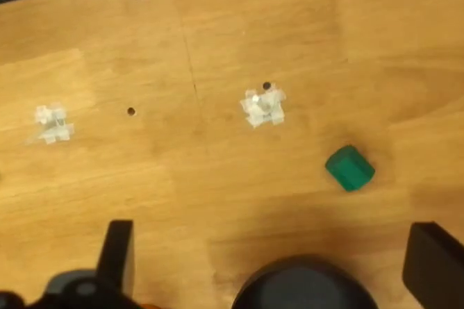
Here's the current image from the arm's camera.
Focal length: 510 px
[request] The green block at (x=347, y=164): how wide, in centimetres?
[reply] It's about 4.6 centimetres across.
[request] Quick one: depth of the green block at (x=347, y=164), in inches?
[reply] 21.3 inches or so.
